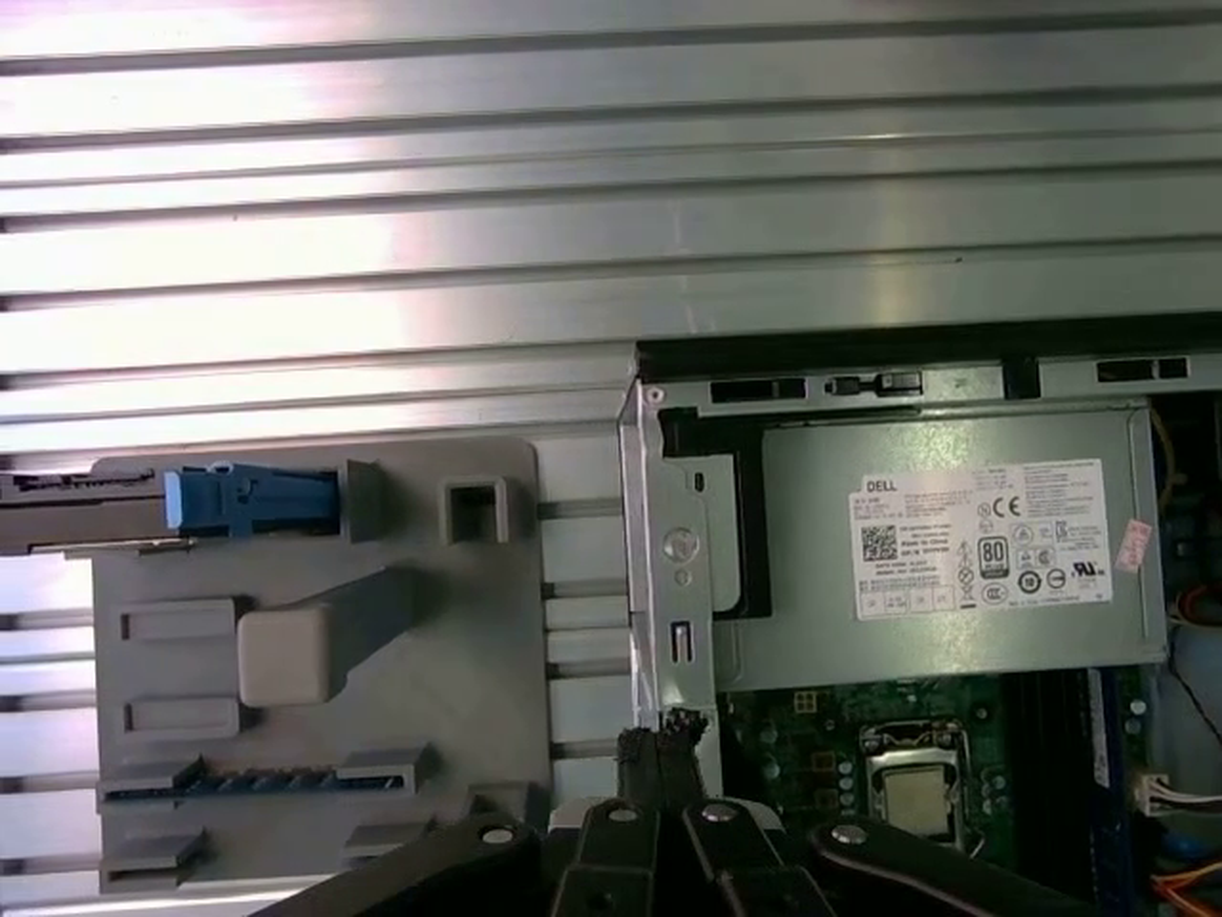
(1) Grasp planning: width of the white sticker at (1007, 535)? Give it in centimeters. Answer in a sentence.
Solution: The width of the white sticker at (1007, 535) is 4.1 cm.
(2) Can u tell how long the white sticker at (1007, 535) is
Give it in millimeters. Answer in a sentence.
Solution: End to end, the white sticker at (1007, 535) spans about 77 mm.
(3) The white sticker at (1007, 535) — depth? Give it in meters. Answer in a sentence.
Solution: The white sticker at (1007, 535) lies at roughly 0.223 m from the camera.
